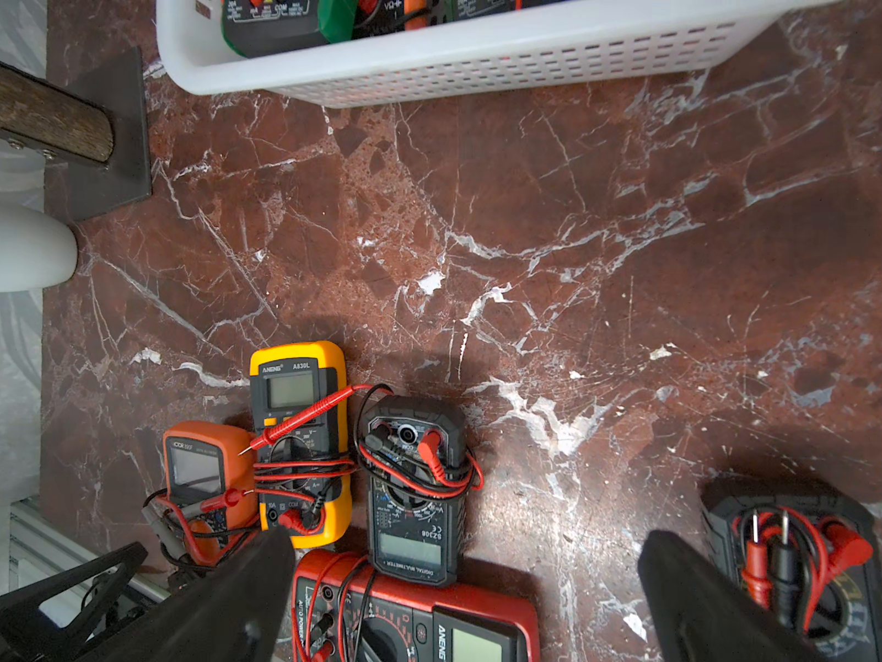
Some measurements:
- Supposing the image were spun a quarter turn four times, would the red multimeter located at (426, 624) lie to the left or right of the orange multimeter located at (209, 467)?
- Right.
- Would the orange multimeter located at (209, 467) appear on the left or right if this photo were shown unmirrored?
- Left.
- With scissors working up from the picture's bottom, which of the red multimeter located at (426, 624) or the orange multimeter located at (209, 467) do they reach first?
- The red multimeter.
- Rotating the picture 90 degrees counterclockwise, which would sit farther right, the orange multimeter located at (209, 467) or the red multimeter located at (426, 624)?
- The red multimeter.
